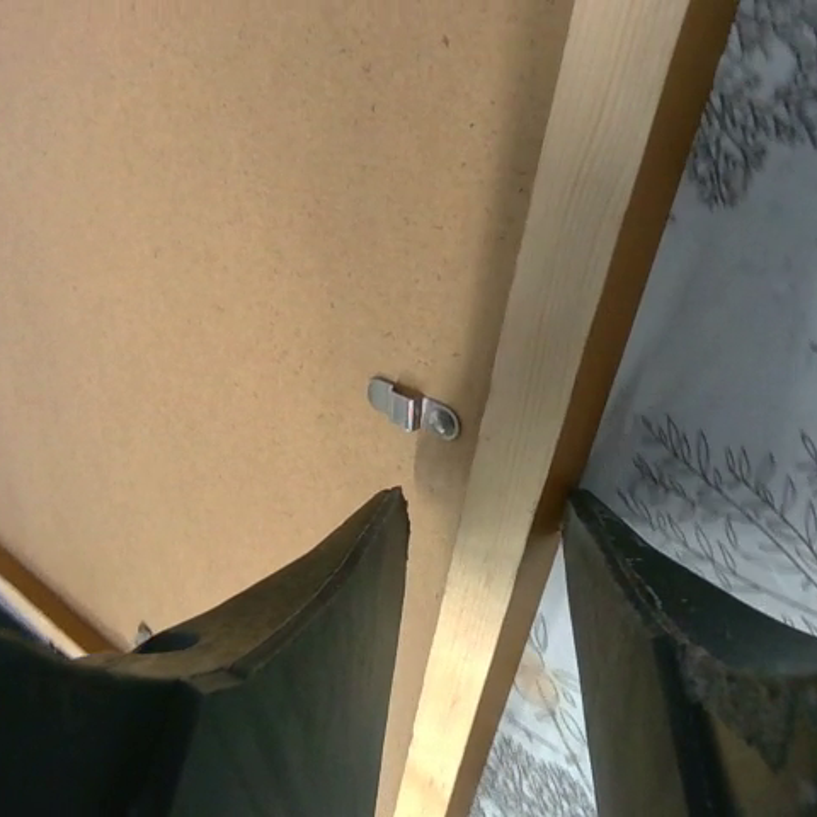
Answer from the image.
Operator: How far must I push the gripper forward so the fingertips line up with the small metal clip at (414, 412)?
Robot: I'd say 0.020 metres.
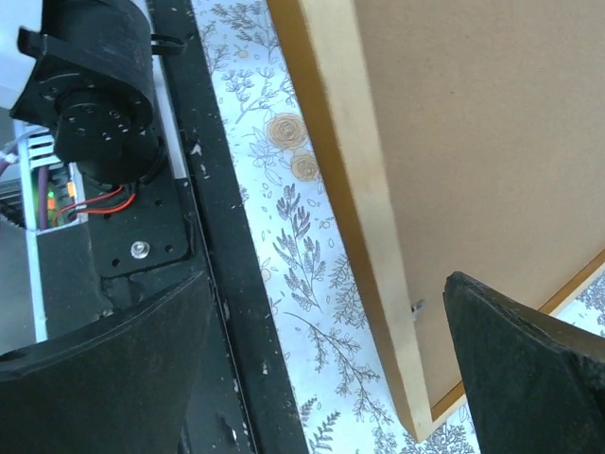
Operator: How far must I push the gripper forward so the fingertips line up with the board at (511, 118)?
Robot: I'd say 0.078 metres.
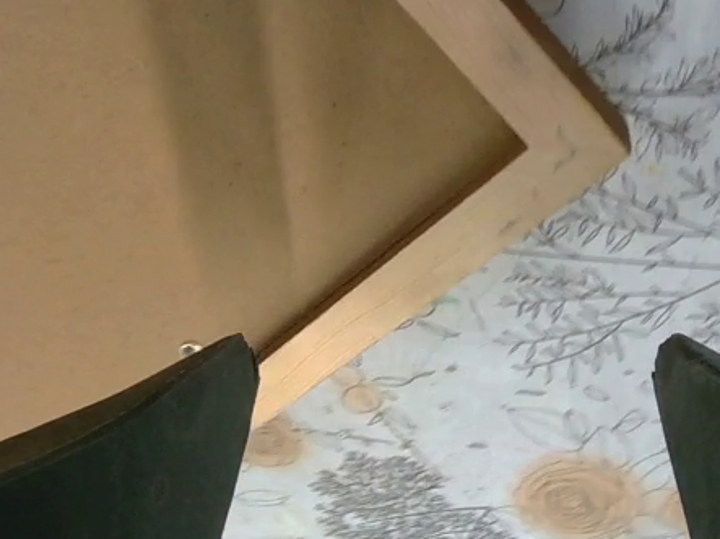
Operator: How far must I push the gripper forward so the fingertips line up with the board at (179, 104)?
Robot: I'd say 0.051 metres.
